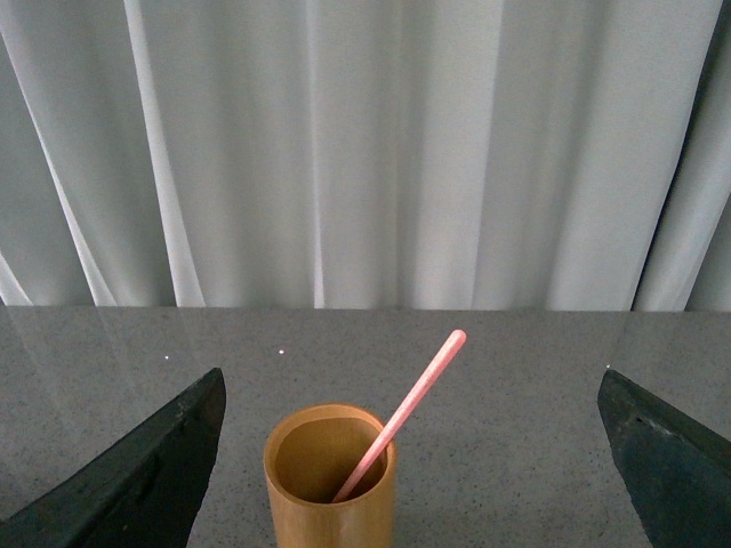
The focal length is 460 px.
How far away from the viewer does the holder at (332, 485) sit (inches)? 13.0
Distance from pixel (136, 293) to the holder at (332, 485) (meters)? 0.488
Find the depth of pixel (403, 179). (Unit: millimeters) 583
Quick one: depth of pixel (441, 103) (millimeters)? 515
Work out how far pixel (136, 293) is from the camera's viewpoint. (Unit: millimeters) 676
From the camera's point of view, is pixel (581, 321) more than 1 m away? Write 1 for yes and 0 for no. 0
